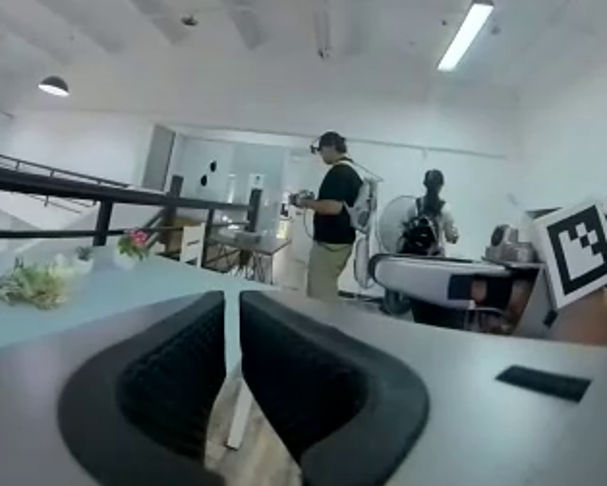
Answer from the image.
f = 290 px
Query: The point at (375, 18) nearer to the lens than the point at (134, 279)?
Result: no
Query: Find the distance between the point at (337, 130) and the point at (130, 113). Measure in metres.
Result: approx 3.66 m
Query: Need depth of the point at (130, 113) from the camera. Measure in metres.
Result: 4.22 m, roughly.
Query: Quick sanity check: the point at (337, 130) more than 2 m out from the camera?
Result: yes
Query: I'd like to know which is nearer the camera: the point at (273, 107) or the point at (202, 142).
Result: That would be the point at (273, 107).
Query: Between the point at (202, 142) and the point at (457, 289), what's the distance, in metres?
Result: They're about 6.19 m apart.
